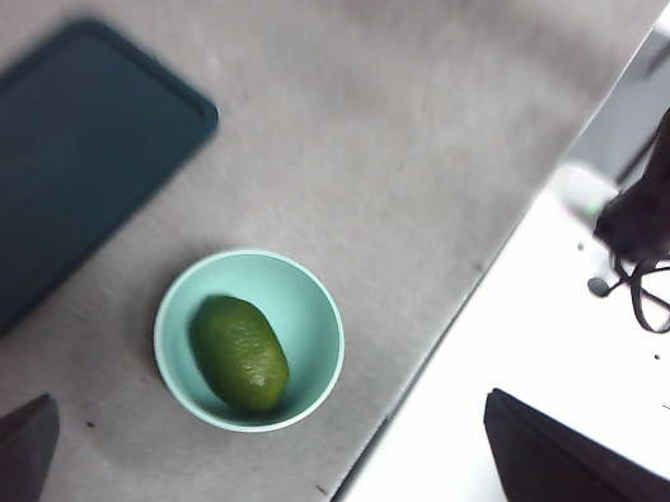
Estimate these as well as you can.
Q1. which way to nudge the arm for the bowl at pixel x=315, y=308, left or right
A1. From what I can see, right.

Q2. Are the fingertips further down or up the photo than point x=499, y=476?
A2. The fingertips are further up in the photo.

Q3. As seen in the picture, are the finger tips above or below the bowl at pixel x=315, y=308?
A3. In the picture, the finger tips are below the bowl at pixel x=315, y=308.

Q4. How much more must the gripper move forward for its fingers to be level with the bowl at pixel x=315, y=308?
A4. Roughly 25.8 centimetres.

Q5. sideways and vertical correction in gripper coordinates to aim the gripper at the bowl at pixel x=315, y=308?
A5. Move 2.8 centimetres right and 9.3 centimetres down.

